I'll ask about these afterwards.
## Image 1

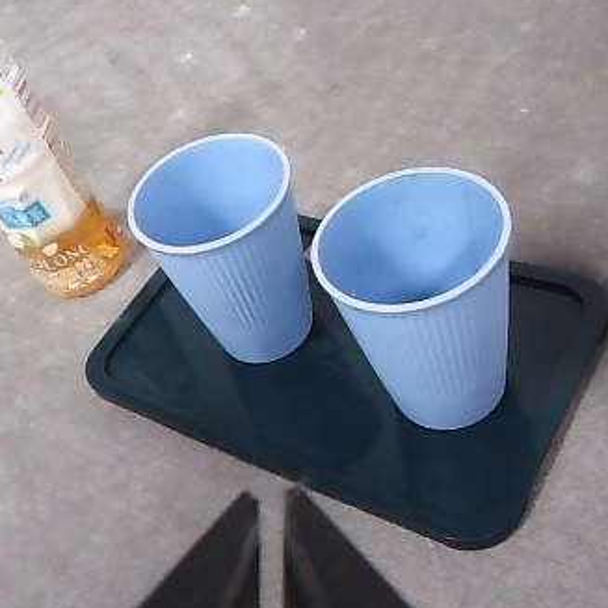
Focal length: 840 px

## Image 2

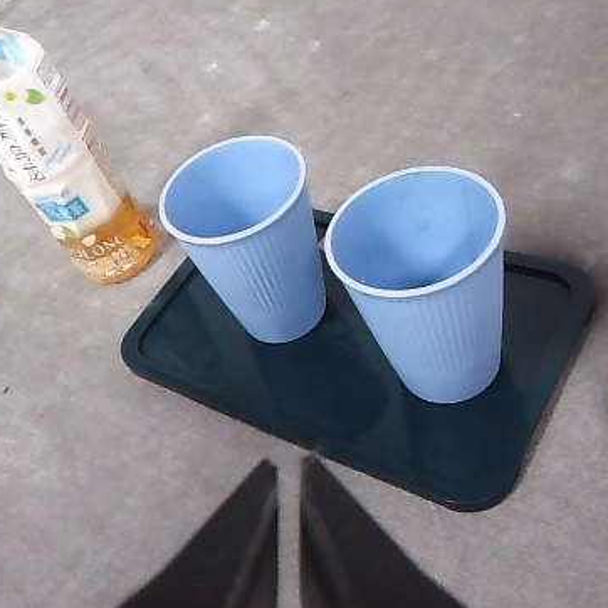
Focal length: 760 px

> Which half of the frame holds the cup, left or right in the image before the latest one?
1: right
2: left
1
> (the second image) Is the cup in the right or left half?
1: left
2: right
2
